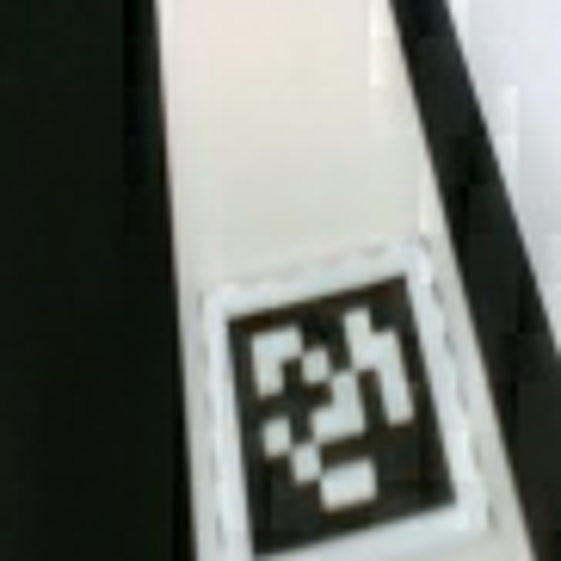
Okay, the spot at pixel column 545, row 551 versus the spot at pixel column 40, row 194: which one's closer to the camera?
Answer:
the spot at pixel column 545, row 551
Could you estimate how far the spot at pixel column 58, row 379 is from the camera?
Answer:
roughly 14.7 cm
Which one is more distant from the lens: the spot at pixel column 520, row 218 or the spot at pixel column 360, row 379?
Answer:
the spot at pixel column 520, row 218
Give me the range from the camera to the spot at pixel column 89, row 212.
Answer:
roughly 16.4 cm
